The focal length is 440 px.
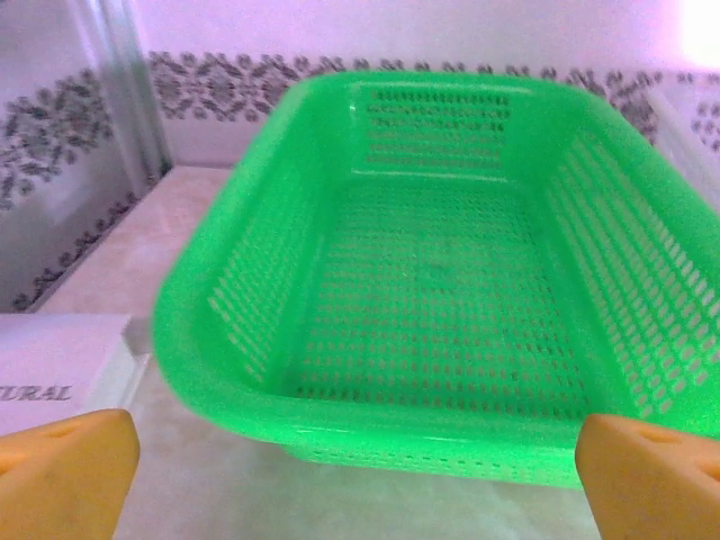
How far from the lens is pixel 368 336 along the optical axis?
0.946 feet

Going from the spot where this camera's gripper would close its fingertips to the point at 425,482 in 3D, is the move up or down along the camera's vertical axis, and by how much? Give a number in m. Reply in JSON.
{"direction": "down", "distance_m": 0.070}

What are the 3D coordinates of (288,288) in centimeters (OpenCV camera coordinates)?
(-4.3, 1.0, 29.8)

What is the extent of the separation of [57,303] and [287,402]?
0.856 ft

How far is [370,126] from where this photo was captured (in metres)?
0.43

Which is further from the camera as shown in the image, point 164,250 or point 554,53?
point 554,53

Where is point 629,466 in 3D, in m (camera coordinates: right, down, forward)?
(0.049, 0.034, 0.078)

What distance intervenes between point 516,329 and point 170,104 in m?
0.43

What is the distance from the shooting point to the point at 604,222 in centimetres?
30.2

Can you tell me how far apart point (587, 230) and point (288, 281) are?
219 mm

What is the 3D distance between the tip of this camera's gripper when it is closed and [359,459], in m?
0.13

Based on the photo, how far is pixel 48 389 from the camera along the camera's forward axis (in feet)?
0.70

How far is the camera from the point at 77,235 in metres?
0.43

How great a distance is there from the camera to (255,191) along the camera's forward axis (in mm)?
260

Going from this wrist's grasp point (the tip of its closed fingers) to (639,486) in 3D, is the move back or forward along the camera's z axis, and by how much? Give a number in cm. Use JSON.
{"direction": "back", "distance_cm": 1.8}

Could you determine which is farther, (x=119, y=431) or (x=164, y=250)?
(x=164, y=250)

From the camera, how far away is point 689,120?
375 mm

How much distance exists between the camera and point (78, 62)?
0.41 meters

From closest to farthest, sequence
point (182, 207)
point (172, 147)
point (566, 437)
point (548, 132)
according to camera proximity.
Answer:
point (566, 437)
point (548, 132)
point (182, 207)
point (172, 147)

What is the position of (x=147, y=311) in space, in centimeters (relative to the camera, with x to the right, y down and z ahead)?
(-14.7, 2.7, 31.8)

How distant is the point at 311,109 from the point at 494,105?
0.565 ft

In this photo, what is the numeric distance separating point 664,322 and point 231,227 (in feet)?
0.76

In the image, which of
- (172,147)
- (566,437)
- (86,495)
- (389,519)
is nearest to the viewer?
(86,495)

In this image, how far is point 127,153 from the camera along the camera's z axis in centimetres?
48.9

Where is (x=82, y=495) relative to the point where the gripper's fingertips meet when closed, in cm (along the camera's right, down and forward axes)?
(-4.9, 0.5, -1.6)

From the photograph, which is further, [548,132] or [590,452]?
[548,132]

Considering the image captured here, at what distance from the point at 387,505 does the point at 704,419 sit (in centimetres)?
14.8
